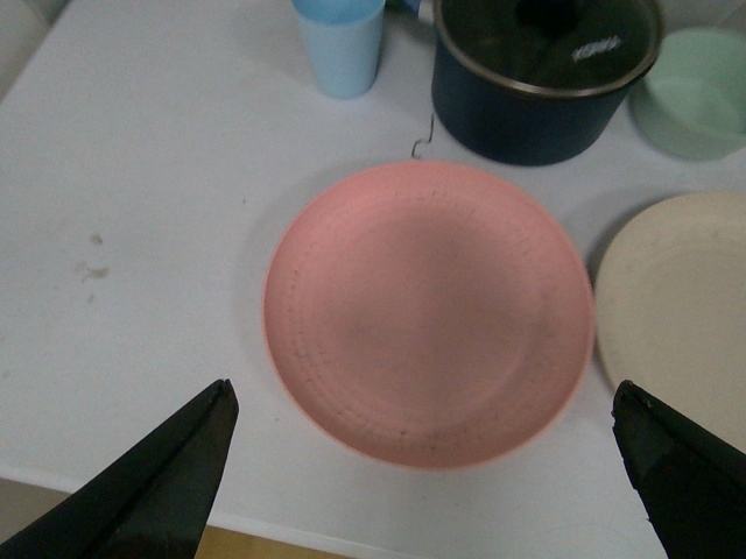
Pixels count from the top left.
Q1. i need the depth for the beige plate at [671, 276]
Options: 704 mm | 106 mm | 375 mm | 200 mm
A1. 375 mm

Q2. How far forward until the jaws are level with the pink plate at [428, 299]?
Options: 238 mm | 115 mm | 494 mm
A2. 238 mm

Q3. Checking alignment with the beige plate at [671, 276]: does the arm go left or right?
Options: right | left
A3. right

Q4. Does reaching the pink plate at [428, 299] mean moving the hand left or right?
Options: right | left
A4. right

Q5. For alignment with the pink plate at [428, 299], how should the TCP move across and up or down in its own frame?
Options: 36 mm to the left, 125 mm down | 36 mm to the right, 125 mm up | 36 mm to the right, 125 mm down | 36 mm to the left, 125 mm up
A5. 36 mm to the right, 125 mm down

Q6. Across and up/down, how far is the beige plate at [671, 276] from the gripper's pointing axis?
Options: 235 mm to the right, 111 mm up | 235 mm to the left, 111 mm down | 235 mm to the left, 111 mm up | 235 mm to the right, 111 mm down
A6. 235 mm to the right, 111 mm down

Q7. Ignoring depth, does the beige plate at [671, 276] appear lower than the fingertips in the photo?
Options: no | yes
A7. no

